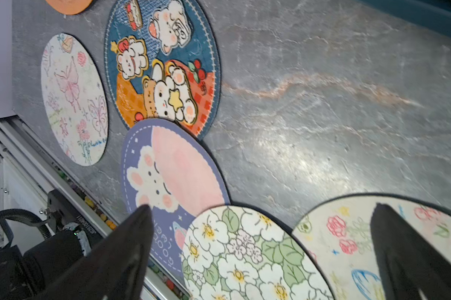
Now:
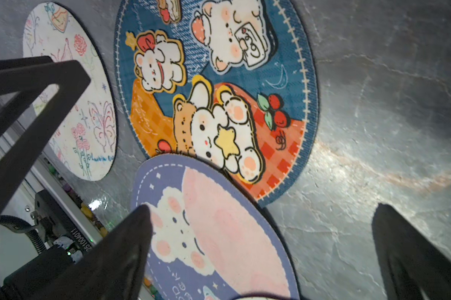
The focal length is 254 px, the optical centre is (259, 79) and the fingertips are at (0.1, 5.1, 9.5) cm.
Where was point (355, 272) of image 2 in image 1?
[256, 167]
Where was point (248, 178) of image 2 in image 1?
[189, 121]
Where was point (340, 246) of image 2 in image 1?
[245, 151]
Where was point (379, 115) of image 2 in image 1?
[248, 57]
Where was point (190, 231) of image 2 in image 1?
[160, 178]
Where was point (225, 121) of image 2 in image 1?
[173, 86]
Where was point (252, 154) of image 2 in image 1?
[190, 103]
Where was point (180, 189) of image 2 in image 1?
[150, 145]
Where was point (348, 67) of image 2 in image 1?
[230, 33]
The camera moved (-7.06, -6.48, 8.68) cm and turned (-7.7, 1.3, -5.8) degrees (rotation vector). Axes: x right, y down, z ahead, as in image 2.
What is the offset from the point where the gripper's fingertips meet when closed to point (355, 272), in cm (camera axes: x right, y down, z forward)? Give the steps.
In image 1: (256, 167)
Lens distortion: small
Corrected for the turn = (256, 167) rotated by (7.7, -1.3, 5.8) degrees = (244, 129)
Disparity in y = 129 − 272 = -143 px
Pixels from centre = 129 − 79 = 50 px
Depth = (focal length × move down − pixels from centre × move ahead) / disparity = (254 × (-6.48) − 50 × 8.68) / (-143) = (-1645.92 − 434) / (-143) = -2079.92 / (-143) = 14.5 cm
Right of the camera ≈ 5.5 cm
Down from the camera ≈ 10.4 cm
From the fingertips = (right, down, depth) − fingertips = (5.5, 10.4, 14.5) − (0.1, 5.1, 9.5) = (5.4, 5.3, 5.0) cm
Would closing now pinch that exact spot? no
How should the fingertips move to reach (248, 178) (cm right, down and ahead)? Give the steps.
In image 1: (189, 121)
Lens distortion: small
Corrected for the turn = (189, 121) rotated by (7.7, -1.3, 5.8) degrees = (181, 79)
Disparity in y = 79 − 178 = -99 px
Pixels from centre = 79 − 79 = 0 px
Depth = (focal length × move down − pixels from centre × move ahead) / disparity = (254 × (-6.48) − 0 × 8.68) / (-99) = (-1645.92 − 0) / (-99) = -1645.92 / (-99) = 16.6 cm
Right of the camera ≈ -0.7 cm
Down from the camera ≈ 6.1 cm
From the fingertips = (right, down, depth) − fingertips = (-0.7, 6.1, 16.6) − (0.1, 5.1, 9.5) = (-0.8, 1.0, 7.1) cm
Would closing now pinch that exact spot? no
